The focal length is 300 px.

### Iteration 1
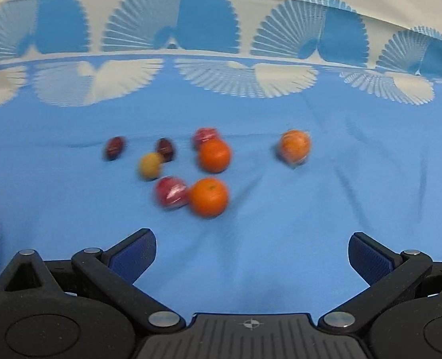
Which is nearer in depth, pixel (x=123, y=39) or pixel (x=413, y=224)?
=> pixel (x=413, y=224)

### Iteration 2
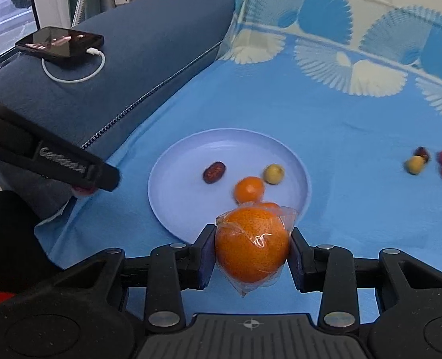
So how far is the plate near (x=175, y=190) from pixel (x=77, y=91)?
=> approx. 18.9 cm

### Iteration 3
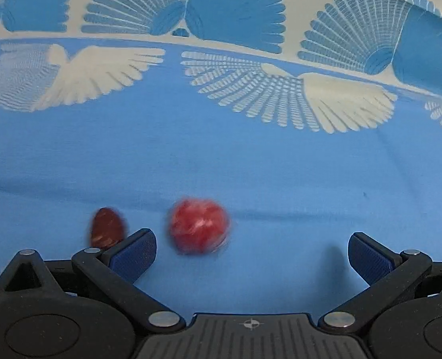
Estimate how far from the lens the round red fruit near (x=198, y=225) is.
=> approx. 15.0 cm
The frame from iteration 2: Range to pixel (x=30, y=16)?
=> approx. 176.0 cm
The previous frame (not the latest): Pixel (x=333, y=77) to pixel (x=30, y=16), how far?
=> approx. 240.9 cm

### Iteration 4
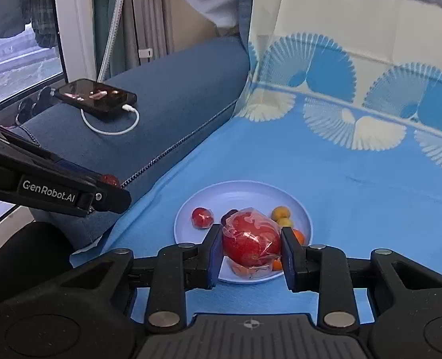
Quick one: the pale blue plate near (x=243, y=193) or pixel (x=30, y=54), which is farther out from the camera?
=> pixel (x=30, y=54)
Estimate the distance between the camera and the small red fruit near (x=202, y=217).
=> approx. 43.9 cm
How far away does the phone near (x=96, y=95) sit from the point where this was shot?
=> approx. 46.4 cm
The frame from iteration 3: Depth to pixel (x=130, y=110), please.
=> approx. 26.8 cm
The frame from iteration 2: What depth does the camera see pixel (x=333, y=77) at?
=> approx. 57.9 cm
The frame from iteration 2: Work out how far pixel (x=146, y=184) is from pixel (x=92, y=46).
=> approx. 20.6 cm
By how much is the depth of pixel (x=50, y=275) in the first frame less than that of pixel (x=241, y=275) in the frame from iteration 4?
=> 30.0 cm
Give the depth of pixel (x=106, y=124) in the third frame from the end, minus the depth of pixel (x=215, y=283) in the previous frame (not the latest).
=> 27.2 cm
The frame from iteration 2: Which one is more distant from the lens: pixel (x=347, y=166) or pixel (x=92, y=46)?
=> pixel (x=347, y=166)
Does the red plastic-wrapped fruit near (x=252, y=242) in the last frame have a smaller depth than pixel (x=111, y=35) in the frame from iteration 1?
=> yes
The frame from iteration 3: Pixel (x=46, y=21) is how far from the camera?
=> approx. 33.9 cm
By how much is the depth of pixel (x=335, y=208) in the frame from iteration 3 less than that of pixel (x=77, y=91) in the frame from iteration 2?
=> 16.7 cm
